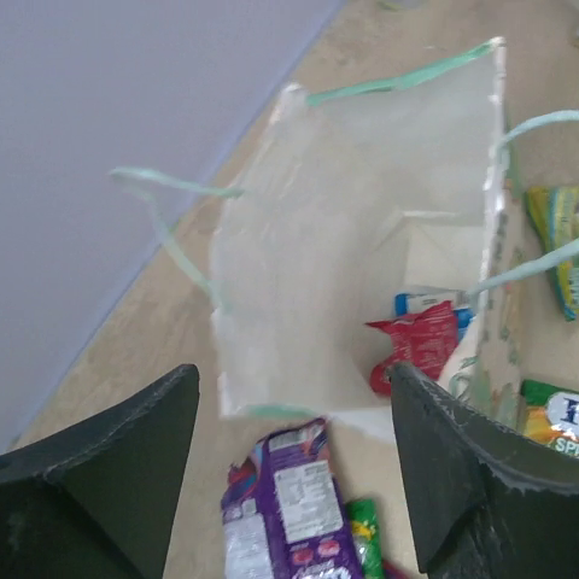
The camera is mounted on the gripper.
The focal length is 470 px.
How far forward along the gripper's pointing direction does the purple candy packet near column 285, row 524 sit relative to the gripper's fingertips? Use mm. 46
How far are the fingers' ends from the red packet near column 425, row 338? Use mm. 301
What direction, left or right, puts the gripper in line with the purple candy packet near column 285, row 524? left
